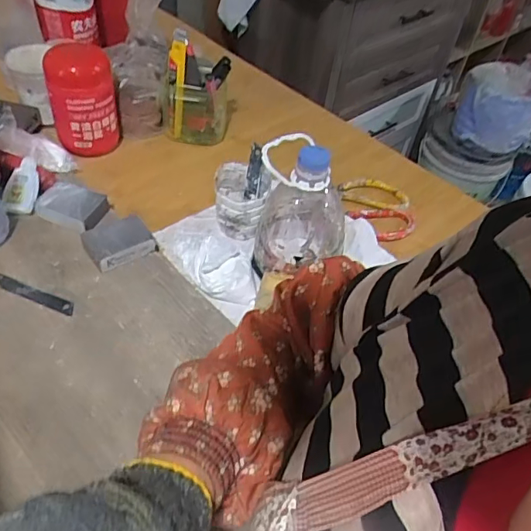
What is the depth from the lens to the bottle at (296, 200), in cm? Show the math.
Opposite edges: (295, 132), (295, 268)
Real size parallel to the image plane: about 15.3 cm
Apparent size = 268 - 132 = 136 px
Focal length: about 510 px
Distance = focal length * real size / apparent size = 510 * 15.3 / 136 = 57.4 cm
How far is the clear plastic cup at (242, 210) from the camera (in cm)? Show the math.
Opposite edges: (243, 163), (243, 240)
Real size parallel to the image plane: about 9.5 cm
Apparent size = 240 - 163 = 77 px
Distance = focal length * real size / apparent size = 510 * 9.5 / 77 = 62.9 cm
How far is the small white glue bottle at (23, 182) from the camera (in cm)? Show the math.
Opposite edges: (31, 157), (13, 213)
Real size parallel to the image plane: about 7.1 cm
Apparent size = sqrt((31 - 13)^2 + (213 - 157)^2) = 59 px
Distance = focal length * real size / apparent size = 510 * 7.1 / 59 = 61.4 cm
